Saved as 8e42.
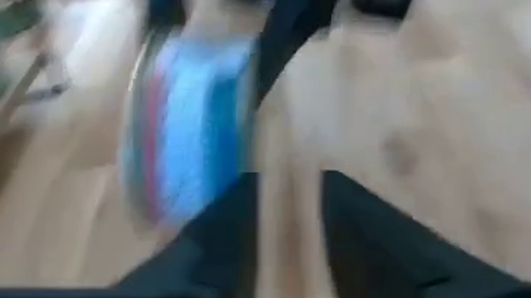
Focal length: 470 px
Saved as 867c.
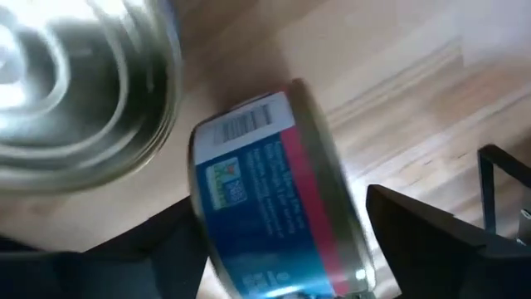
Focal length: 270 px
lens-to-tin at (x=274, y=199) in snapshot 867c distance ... 0.074m
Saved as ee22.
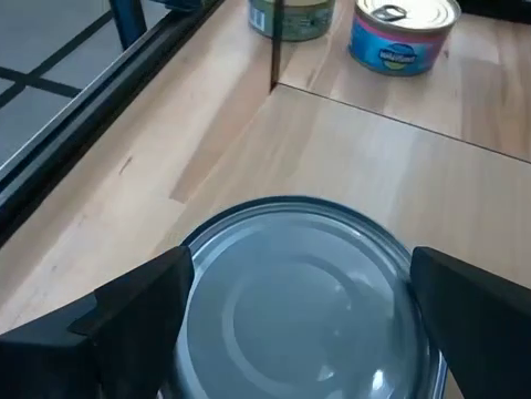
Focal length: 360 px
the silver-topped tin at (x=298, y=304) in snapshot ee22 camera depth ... 0.110m
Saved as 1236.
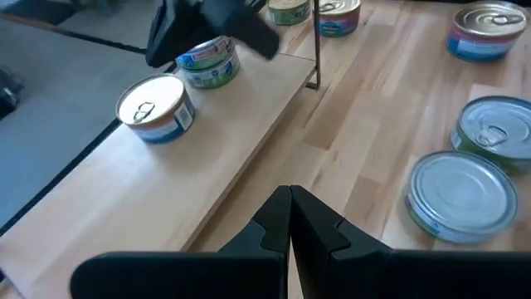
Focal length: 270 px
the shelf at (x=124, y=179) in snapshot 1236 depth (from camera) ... 0.311m
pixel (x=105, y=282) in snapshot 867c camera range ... 0.045m
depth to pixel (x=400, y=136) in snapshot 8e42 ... 0.307m
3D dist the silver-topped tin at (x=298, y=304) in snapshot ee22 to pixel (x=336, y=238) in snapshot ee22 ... 0.025m
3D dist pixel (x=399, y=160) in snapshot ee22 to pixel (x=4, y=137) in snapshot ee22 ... 1.675m
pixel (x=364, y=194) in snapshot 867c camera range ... 0.217m
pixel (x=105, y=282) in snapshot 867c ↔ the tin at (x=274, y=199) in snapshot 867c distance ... 0.042m
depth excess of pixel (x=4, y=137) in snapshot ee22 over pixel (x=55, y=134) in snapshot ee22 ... 1.223m
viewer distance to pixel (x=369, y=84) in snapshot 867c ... 0.151m
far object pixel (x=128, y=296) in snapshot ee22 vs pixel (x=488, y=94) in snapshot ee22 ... Pixel (x=488, y=94) in snapshot ee22
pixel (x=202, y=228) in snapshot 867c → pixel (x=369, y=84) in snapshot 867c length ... 0.121m
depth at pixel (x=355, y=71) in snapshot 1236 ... 0.410m
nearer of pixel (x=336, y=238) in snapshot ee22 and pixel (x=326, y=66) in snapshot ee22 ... Pixel (x=336, y=238) in snapshot ee22
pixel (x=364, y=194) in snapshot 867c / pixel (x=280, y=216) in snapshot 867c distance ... 0.162m
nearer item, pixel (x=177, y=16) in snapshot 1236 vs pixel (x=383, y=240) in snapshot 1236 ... Pixel (x=177, y=16) in snapshot 1236
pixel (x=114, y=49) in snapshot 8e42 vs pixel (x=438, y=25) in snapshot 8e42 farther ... Pixel (x=114, y=49) in snapshot 8e42
